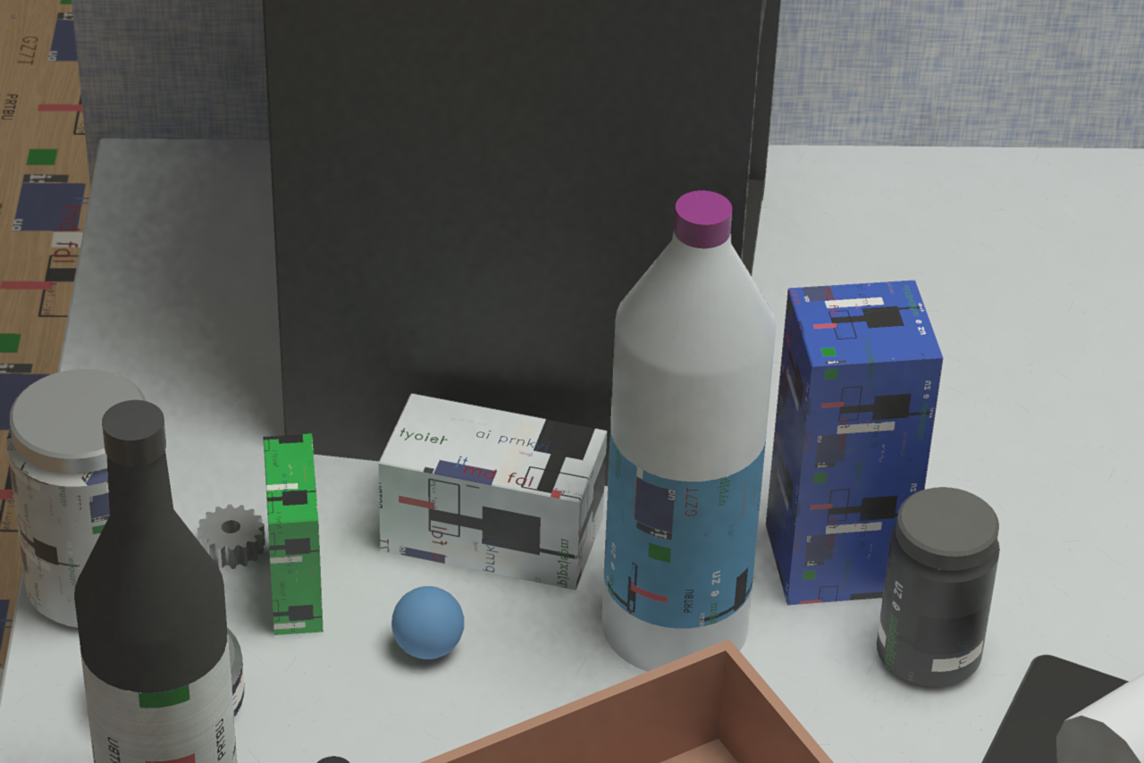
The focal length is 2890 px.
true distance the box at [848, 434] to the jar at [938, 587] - 0.10 m
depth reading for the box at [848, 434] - 1.66 m
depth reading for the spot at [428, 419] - 1.76 m
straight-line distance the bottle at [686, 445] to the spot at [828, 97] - 0.57 m
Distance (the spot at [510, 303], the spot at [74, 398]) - 0.27 m
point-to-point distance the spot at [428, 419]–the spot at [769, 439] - 0.24 m
